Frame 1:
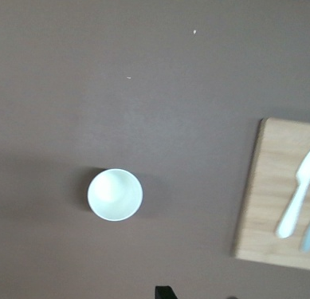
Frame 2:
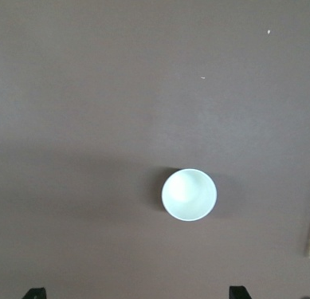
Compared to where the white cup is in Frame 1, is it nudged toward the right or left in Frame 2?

Right

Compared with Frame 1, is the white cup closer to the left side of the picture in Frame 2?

No

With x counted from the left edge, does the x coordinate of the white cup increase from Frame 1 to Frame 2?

Yes

